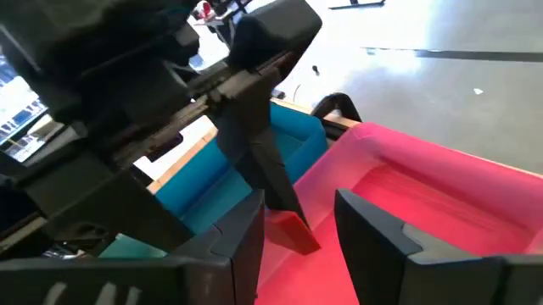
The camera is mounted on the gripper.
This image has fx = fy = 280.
> Can you tell if the eraser seen at (293,230) is closer to the camera than point (74,69)? Reply YES or NO.
NO
> Is point (118,36) farther from the camera than point (178,234), or is it the other way around?
point (178,234)
> Which of point (232,244) and point (25,212) is at the front, depth-wise?
point (232,244)
> Work out how far point (483,252) is from the camera's viewpoint. In millimetres, please.
232
